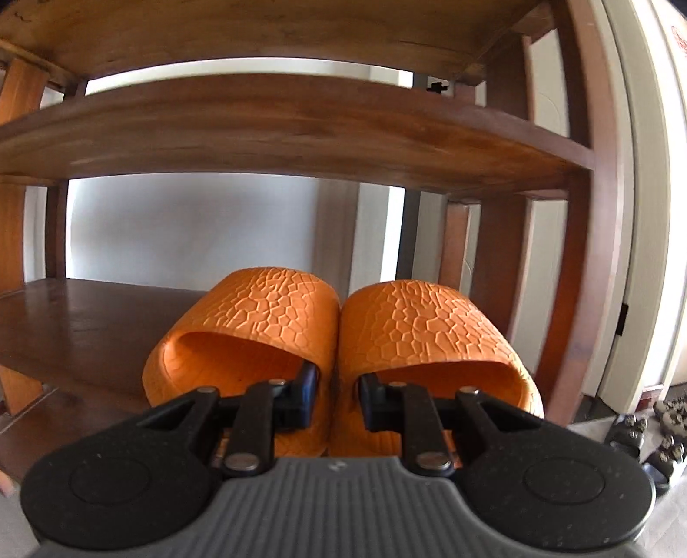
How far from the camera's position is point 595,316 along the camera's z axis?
0.186 metres

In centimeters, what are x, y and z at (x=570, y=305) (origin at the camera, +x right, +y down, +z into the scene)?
(16.4, 1.8, 19.3)

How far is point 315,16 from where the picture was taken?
30.1cm

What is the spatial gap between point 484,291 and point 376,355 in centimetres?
27.5

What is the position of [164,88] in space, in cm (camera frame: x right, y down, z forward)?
(-10.8, -11.6, 15.0)

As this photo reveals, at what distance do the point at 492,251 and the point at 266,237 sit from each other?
1.175ft

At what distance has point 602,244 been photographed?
17.9 centimetres

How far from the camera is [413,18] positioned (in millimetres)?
286

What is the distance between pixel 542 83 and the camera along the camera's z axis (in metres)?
0.770

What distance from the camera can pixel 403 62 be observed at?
0.407 meters

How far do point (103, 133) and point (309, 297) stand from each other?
9.34 inches

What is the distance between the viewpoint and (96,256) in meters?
0.514

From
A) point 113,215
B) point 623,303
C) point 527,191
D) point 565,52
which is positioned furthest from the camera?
point 623,303

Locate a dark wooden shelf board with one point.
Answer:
[84,327]

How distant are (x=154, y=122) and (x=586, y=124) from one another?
324 millimetres

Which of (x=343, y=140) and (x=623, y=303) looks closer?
(x=343, y=140)

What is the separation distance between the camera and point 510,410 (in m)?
0.075

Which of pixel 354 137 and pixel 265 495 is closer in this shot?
pixel 265 495
